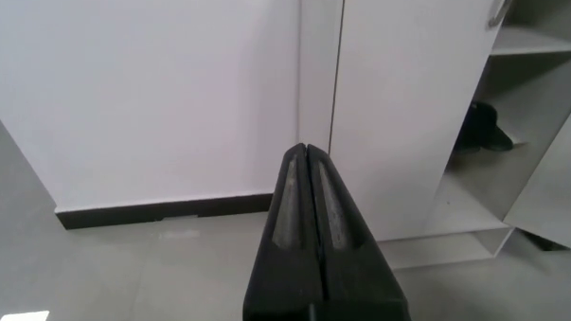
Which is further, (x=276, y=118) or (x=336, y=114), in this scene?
(x=276, y=118)

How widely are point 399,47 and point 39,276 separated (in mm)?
779

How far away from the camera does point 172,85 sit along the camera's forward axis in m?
0.562

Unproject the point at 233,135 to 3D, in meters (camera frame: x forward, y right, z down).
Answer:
(0.624, -0.106, -0.049)

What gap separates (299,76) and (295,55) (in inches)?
1.50

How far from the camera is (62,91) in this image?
0.545 metres

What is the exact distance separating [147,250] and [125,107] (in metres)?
0.307

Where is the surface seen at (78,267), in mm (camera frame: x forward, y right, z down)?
(630, -436, 225)

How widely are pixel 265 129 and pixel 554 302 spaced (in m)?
0.631

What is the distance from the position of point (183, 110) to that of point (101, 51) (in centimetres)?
16.3

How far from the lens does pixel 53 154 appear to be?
0.599m

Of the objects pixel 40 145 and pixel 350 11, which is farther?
pixel 40 145

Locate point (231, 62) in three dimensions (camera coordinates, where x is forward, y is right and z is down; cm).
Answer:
(55.4, -9.7, -17.6)

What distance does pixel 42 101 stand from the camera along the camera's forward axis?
550 mm

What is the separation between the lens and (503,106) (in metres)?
0.600

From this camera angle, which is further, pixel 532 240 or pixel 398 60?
pixel 532 240

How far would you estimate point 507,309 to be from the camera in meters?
0.554

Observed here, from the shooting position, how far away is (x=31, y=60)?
51.6 centimetres

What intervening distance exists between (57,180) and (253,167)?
40.7 cm

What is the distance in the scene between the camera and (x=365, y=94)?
0.411 m

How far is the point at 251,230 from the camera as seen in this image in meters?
0.697
